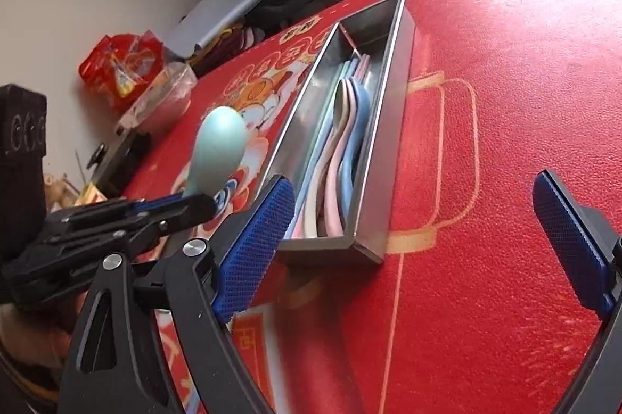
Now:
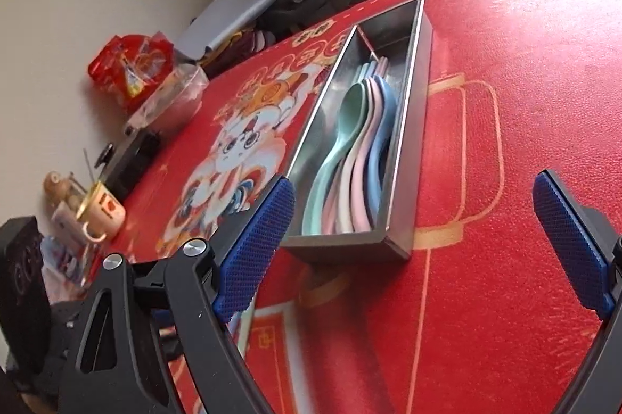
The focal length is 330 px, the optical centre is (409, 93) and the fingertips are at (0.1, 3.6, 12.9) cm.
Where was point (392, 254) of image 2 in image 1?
[364, 258]
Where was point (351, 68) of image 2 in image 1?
[332, 66]
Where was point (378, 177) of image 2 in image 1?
[350, 180]
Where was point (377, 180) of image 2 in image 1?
[349, 183]
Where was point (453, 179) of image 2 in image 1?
[429, 182]
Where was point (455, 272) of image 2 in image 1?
[427, 278]
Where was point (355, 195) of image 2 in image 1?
[330, 198]
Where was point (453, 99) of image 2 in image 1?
[432, 98]
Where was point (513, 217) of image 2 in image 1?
[487, 223]
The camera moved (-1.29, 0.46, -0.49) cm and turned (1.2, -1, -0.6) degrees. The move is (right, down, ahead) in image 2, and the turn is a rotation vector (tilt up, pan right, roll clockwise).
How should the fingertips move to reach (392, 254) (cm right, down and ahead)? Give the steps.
In image 1: (364, 258)
Lens distortion: too large to triangulate
Depth ≈ 16.5 cm
Right of the camera ≈ -1.0 cm
Down from the camera ≈ 8.8 cm
From the fingertips = (right, down, depth) - fingertips = (-1.0, 8.8, 16.5) - (0.1, 3.6, 12.9) = (-1.1, 5.2, 3.6) cm
Would the fingertips close on that exact spot? no
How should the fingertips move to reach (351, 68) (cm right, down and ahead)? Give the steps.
In image 1: (332, 66)
Lens distortion: small
With the camera's turn undone = (332, 66) rotated by (-1.2, 1, 0.6) degrees = (338, 72)
Shift in x = 338 - 351 = -13 px
Pixels from centre = 338 - 409 = -71 px
Depth = (focal length × move right - pixels from centre × move ahead) / shift = (330 × (-1.29) - (-71) × (-0.49)) / (-13) = (-425.7 - 34.79) / (-13) = -460.49 / (-13) = 35.4 cm
Right of the camera ≈ -6.4 cm
Down from the camera ≈ -2.7 cm
From the fingertips = (right, down, depth) - fingertips = (-6.4, -2.7, 35.4) - (0.1, 3.6, 12.9) = (-6.5, -6.3, 22.5) cm
Would the fingertips close on that exact spot? no
